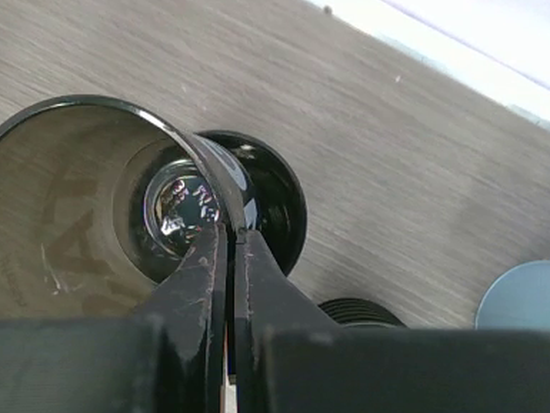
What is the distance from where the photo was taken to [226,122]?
1.338 ft

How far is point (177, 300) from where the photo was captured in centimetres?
9.3

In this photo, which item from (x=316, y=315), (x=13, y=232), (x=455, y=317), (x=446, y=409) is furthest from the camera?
(x=455, y=317)

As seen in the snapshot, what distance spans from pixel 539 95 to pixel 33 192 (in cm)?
38.6

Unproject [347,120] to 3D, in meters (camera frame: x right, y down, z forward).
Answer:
(0.053, -0.064, 0.414)

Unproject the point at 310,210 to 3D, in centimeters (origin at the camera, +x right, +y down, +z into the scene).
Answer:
(2.5, 0.3, 40.4)

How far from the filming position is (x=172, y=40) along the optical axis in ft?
1.356

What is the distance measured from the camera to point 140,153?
0.662ft

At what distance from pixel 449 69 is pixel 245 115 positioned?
16.0 cm

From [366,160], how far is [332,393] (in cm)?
38.6

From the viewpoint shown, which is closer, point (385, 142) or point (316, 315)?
point (316, 315)

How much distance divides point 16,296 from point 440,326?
30.8 centimetres

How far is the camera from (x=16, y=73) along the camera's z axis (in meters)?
0.403

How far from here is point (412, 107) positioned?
1.371 feet

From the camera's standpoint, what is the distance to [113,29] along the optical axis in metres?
0.412

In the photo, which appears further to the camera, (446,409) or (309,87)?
(309,87)

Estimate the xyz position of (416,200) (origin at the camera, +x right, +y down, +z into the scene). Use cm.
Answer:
(10.1, -0.5, 41.0)

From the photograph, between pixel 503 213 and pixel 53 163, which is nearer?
pixel 53 163

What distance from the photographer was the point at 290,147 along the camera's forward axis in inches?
16.10

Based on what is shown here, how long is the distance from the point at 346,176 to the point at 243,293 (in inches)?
12.54

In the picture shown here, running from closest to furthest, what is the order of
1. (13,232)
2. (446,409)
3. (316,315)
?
(446,409)
(316,315)
(13,232)

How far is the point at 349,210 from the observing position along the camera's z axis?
0.406m

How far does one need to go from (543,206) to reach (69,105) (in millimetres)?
366
